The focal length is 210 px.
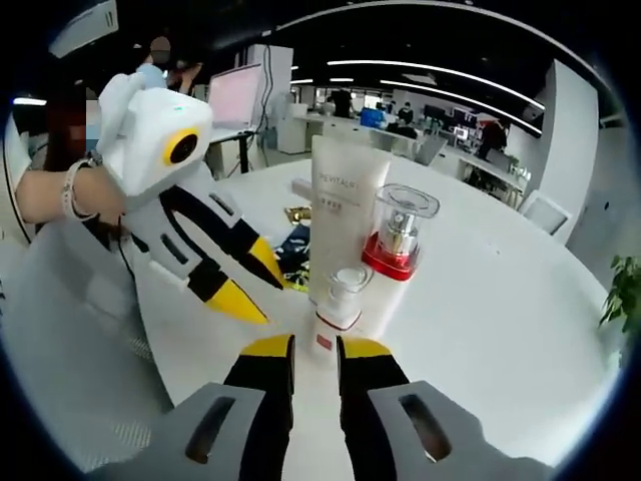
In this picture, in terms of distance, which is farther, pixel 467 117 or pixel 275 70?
pixel 467 117

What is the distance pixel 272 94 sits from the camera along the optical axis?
3.260 m

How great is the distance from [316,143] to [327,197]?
0.040m

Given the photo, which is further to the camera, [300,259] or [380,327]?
[300,259]

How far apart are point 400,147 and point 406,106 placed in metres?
2.822

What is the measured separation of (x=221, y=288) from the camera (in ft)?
0.447

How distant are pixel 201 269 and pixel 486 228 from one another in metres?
0.644

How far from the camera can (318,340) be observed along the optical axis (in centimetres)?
16.0

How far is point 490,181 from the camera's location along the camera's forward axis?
98.82 inches

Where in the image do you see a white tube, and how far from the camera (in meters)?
[340, 215], 0.150 meters

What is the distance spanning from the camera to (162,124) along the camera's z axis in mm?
77

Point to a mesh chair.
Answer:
(60, 330)

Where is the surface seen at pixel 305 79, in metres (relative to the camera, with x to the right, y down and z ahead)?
(-0.257, -3.976, 4.097)

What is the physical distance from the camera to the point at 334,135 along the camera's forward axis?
8.809 feet

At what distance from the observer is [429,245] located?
368 millimetres

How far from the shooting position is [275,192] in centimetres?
51.0

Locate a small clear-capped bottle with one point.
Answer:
(339, 300)

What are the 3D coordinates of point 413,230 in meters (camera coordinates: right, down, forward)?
(0.058, -0.006, 0.117)

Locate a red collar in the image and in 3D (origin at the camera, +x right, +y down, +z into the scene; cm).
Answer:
(389, 262), at (4.6, 1.3, 12.8)

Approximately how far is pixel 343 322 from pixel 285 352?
0.198 feet

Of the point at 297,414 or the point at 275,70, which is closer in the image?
the point at 297,414
